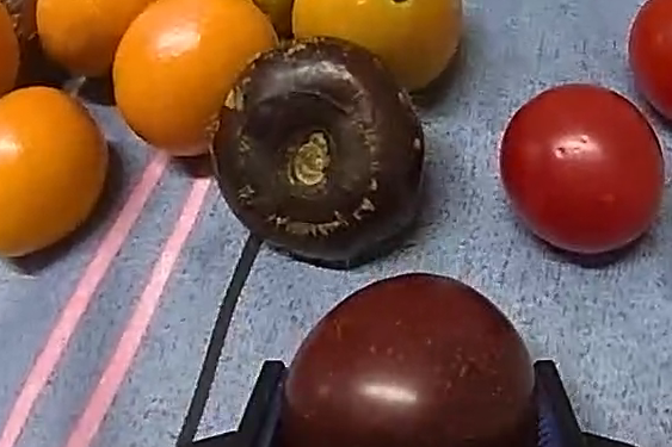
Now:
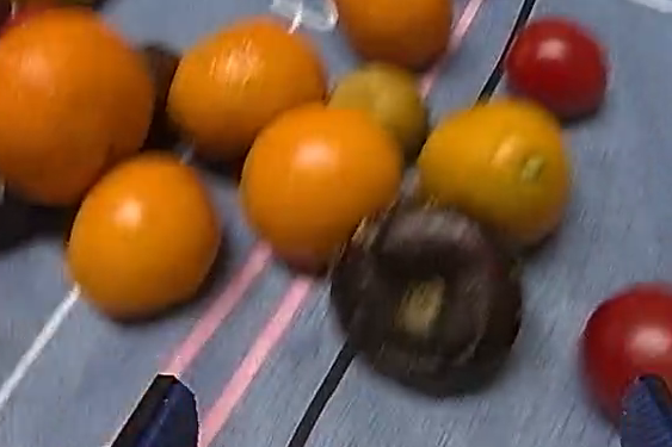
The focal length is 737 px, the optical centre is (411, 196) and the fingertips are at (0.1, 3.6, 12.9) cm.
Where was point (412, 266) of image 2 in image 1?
[286, 119]
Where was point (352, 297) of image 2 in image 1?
[236, 172]
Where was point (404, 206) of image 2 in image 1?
[268, 60]
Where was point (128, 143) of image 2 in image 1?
out of view
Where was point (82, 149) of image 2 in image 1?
out of view
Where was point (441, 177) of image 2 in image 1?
[306, 21]
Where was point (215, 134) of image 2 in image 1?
[83, 48]
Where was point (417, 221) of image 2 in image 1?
[282, 70]
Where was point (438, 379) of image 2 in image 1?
[346, 242]
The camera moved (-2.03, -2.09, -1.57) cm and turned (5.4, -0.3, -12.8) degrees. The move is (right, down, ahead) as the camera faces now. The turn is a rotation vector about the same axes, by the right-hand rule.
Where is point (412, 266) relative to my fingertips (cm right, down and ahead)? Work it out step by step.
Same point in image 1: (286, 119)
Lens distortion: small
Corrected for the turn = (286, 119) rotated by (-5.4, 0.3, 12.8) degrees = (303, 163)
Disparity in x = 303 - 412 = -109 px
Pixels from centre = 303 - 411 = -108 px
Depth = (focal length · move right - pixels from centre · move ahead) / disparity = (737 · (-2.03) - (-108) · (-1.57)) / (-109) = (-1496.11 - 169.56) / (-109) = -1665.67 / (-109) = 15.3 cm
Right of the camera = (x - centre x) · depth / focal length = (412 - 411) · 15.3 / 737 = 0.0 cm
Down from the camera = (y - centre y) · depth / focal length = (266 - 196) · 15.3 / 737 = 1.5 cm
From the fingertips = (right, down, depth) - fingertips = (0.0, 1.5, 15.3) - (0.1, 3.6, 12.9) = (-0.1, -2.1, 2.4) cm
Would the fingertips close on that exact spot? no
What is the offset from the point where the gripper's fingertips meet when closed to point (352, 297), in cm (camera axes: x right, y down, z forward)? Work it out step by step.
Same point in image 1: (236, 172)
Lens distortion: small
Corrected for the turn = (236, 172) rotated by (-5.4, 0.3, 12.8) degrees = (242, 203)
Disparity in x = 242 - 352 = -110 px
Pixels from centre = 242 - 411 = -169 px
Depth = (focal length · move right - pixels from centre · move ahead) / disparity = (737 · (-2.03) - (-169) · (-1.57)) / (-110) = (-1496.11 - 265.33) / (-110) = -1761.44 / (-110) = 16.0 cm
Right of the camera = (x - centre x) · depth / focal length = (352 - 411) · 16.0 / 737 = -1.3 cm
Down from the camera = (y - centre y) · depth / focal length = (297 - 196) · 16.0 / 737 = 2.2 cm
From the fingertips = (right, down, depth) - fingertips = (-1.3, 2.2, 16.0) - (0.1, 3.6, 12.9) = (-1.4, -1.4, 3.1) cm
Would the fingertips close on that exact spot? no
